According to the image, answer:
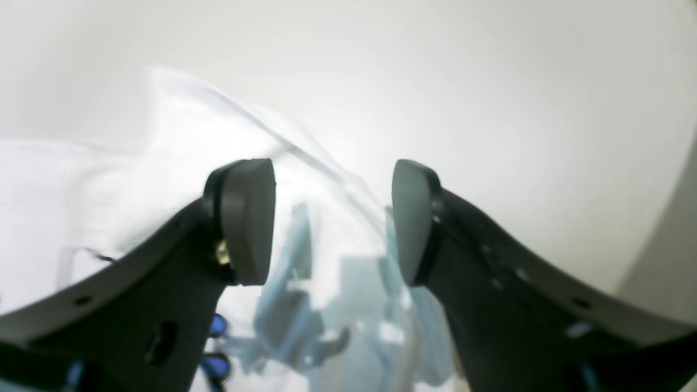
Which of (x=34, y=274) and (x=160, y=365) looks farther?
(x=34, y=274)

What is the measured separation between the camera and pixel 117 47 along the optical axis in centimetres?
20.6

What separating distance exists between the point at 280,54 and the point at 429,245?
0.183m

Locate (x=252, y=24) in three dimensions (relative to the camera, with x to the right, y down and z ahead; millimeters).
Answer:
(-68, -120, 208)

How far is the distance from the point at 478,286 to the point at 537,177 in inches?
7.24

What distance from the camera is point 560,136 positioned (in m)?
0.215

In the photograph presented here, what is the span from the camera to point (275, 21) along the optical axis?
20.8 cm

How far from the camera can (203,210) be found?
0.081m

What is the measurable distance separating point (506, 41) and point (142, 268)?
25.5 centimetres

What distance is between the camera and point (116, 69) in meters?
0.205

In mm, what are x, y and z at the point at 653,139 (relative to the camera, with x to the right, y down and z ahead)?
(225, -42, 218)

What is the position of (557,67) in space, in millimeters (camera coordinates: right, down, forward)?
(152, -94, 217)

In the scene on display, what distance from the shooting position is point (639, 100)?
0.218m

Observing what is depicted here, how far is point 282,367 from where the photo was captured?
0.640ft

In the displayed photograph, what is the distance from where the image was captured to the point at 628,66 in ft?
0.717

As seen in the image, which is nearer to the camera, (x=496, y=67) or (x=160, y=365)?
(x=160, y=365)

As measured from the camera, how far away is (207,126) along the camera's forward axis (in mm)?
206

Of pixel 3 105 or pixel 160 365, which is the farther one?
pixel 3 105

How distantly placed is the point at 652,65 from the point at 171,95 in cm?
35.1

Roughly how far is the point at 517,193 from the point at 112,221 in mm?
282

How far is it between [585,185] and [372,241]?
16.1 cm
